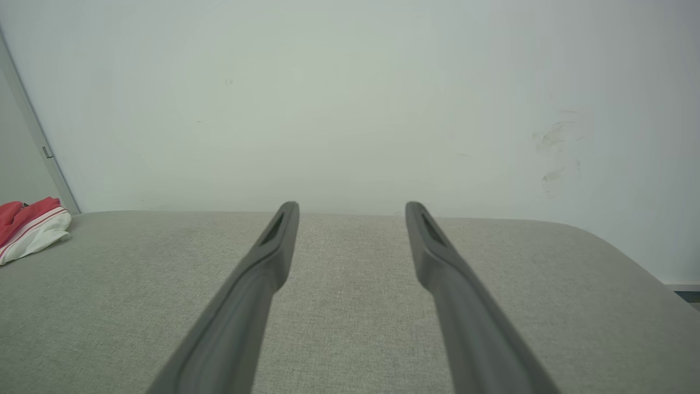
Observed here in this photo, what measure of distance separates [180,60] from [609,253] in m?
0.917

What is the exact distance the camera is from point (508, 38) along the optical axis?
524 mm

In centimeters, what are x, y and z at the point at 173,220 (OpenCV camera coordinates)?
(-34.0, 5.2, 51.4)

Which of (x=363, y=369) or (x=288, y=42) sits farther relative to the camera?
(x=288, y=42)

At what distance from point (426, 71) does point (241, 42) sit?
1.366 feet

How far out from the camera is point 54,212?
492 mm

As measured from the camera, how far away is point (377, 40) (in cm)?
55.7

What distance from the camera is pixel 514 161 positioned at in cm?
60.6

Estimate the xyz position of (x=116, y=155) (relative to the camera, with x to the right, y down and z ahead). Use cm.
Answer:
(-66.5, -10.8, 74.8)

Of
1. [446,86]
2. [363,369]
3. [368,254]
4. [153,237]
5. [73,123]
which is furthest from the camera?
[73,123]

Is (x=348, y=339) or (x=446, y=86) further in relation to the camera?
(x=446, y=86)

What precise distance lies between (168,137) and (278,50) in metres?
0.384

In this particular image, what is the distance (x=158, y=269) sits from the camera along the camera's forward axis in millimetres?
354

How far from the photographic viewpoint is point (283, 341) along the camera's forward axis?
25.1cm

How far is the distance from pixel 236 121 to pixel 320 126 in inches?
8.42

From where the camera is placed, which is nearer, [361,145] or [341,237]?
[341,237]

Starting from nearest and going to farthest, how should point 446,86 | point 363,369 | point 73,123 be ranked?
point 363,369
point 446,86
point 73,123

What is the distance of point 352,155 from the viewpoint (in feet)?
2.141

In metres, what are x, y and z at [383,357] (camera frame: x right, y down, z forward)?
(0.031, 0.145, 0.234)

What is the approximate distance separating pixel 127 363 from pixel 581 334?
0.428 meters

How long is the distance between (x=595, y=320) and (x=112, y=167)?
1093 mm

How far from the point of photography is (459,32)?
1.745 ft

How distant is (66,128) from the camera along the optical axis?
0.740m
